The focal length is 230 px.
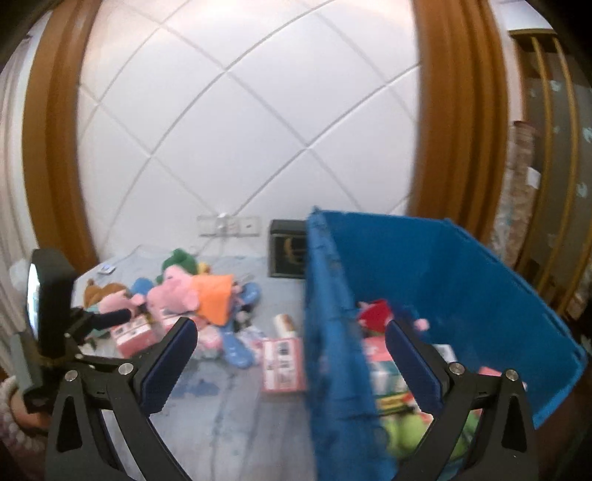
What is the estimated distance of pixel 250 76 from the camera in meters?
0.618

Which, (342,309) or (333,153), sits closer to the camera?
(342,309)

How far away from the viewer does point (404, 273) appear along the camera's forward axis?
1.936 ft

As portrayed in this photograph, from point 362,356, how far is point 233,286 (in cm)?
40.5

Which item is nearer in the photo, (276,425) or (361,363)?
(361,363)

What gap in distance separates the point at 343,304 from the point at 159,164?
84.2 cm

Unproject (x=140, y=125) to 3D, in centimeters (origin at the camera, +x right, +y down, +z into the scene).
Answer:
(-58.7, -50.4, 64.7)

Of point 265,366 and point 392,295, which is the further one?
point 392,295

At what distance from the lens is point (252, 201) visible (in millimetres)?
818

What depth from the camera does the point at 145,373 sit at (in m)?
0.061

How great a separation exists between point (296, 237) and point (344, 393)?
1.966 feet

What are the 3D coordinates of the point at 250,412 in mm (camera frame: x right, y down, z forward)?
(-82, 320, 380)

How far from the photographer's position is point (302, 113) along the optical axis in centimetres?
69.4

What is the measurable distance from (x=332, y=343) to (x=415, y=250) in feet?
1.554

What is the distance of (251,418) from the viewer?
0.369 meters

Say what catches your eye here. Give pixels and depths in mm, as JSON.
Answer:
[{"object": "red-clad toy", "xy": [376, 315], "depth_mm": 518}]

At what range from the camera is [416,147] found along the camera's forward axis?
28.98 inches

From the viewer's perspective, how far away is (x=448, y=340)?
18.22 inches
